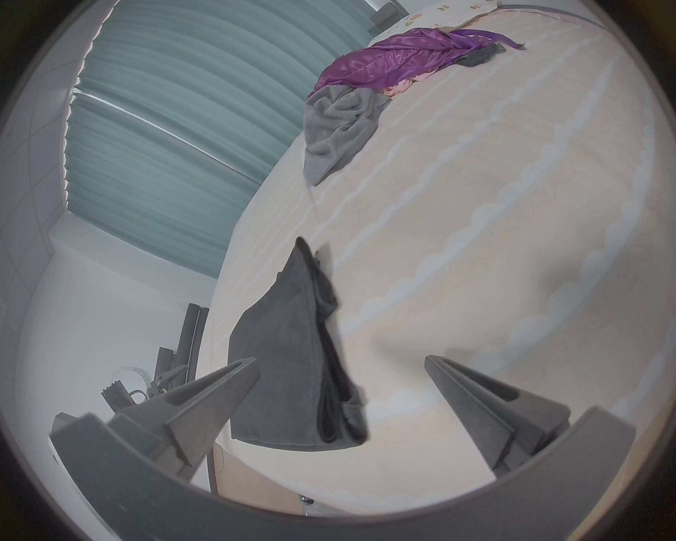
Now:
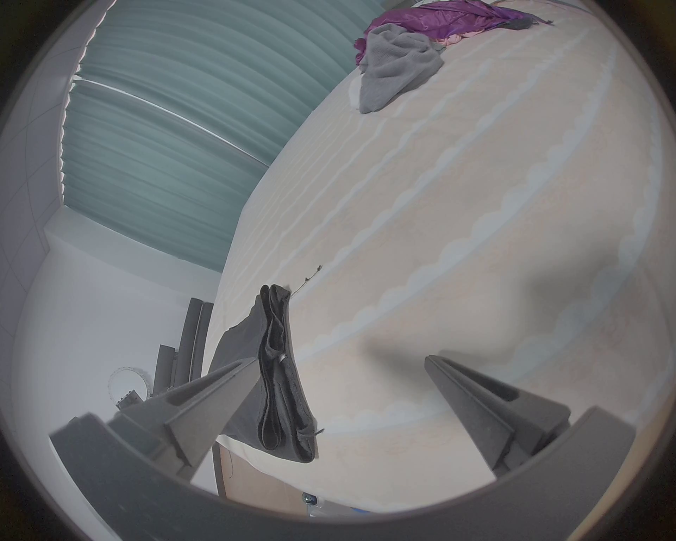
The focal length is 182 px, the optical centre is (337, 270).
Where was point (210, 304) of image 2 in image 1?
[206, 310]
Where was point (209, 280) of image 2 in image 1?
[205, 286]
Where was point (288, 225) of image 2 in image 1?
[250, 278]
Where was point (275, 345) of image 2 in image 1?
hidden
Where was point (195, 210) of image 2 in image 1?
[192, 221]
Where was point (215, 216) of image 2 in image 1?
[211, 227]
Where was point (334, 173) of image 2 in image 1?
[276, 247]
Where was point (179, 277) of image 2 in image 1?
[177, 283]
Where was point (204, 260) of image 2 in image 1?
[201, 267]
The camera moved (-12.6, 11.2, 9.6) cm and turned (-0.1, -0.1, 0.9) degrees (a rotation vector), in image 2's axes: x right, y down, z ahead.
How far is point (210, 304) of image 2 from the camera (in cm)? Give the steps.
Same point in image 1: (206, 310)
Lens distortion: too large to triangulate
Estimated depth ≈ 196.2 cm
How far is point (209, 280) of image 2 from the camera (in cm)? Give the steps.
Same point in image 1: (205, 286)
Lens distortion: too large to triangulate
Estimated depth ≈ 208.6 cm
